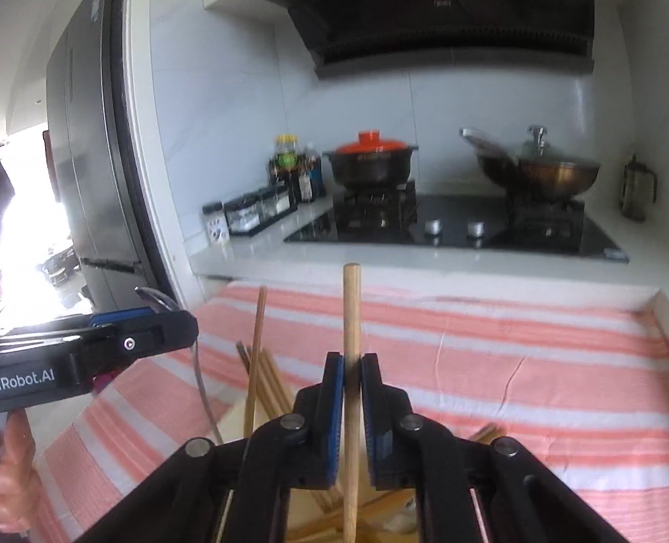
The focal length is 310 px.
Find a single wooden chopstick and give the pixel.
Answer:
(350, 313)

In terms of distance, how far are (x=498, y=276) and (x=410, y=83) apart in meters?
0.75

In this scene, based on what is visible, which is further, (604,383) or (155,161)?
(155,161)

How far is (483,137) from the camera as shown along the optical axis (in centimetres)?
39.4

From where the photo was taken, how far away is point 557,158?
482 mm

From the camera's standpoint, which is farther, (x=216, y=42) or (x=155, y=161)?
(x=216, y=42)

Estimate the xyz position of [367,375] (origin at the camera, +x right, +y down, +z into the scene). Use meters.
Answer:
(0.012, 0.038, 0.109)

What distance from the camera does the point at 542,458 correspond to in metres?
0.21

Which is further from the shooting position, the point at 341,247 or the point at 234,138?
the point at 234,138

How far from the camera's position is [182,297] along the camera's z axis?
740 millimetres

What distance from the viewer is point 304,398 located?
0.311 feet

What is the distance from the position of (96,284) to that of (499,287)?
152.4cm

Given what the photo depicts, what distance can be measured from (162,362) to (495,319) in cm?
54.0

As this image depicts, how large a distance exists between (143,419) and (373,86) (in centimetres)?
107.9

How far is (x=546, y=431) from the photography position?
0.23 m

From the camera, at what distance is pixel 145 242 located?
0.70m

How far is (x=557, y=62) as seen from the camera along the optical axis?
0.55 m

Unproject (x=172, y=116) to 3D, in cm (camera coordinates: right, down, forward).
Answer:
(-41.6, -39.3, 63.4)
